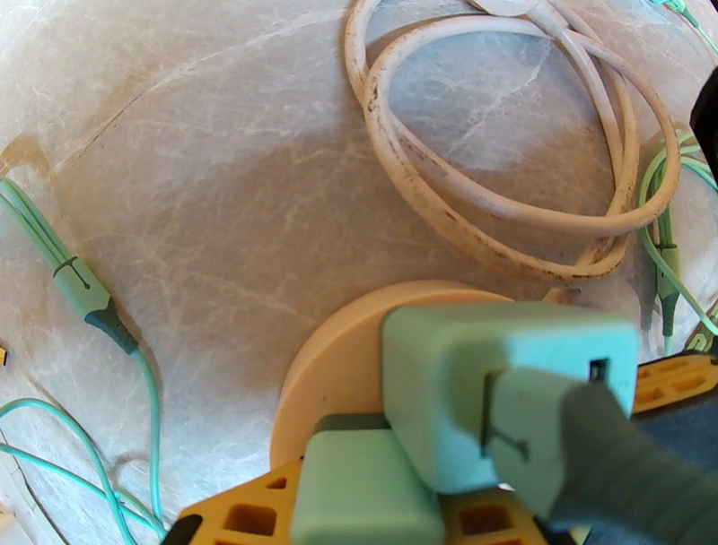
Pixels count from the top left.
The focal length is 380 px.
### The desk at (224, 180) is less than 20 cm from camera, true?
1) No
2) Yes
2)

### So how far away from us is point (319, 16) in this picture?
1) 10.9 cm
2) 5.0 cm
1)

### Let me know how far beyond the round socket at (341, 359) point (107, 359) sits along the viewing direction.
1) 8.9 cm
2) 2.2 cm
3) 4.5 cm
2)

